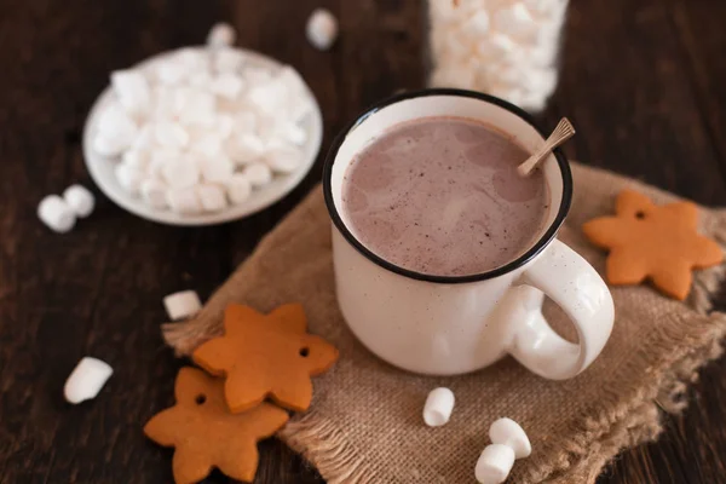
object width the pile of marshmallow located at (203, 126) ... 0.110 metres
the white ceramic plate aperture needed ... 0.110 metres
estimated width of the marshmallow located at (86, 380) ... 0.015 metres
